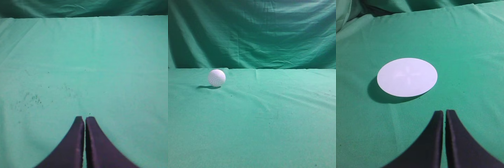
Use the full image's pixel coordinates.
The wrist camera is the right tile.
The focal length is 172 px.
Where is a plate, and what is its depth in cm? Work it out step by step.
Position in the image: (407, 76)
Endpoints: (377, 77), (437, 77)
Size in the image = 437 - 377 = 60 px
Actual size ≈ 11.7 cm
Distance = focal length × actual size / size in the image = 172 × 11.7 / 60 = 33.5 cm
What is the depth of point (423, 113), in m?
0.282
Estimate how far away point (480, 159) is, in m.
0.066
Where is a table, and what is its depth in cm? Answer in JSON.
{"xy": [481, 87], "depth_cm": 31.6}
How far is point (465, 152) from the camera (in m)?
0.071
